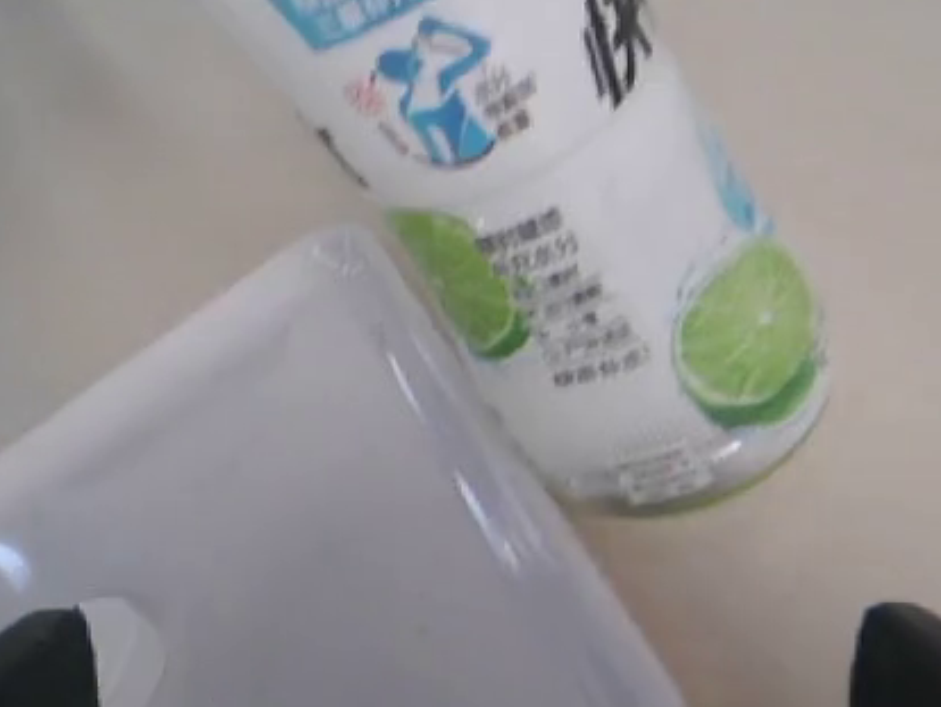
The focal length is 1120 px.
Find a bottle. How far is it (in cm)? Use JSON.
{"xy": [455, 23], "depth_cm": 15.3}
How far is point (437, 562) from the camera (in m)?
0.253
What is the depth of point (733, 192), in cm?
19.3
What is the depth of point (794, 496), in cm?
21.6
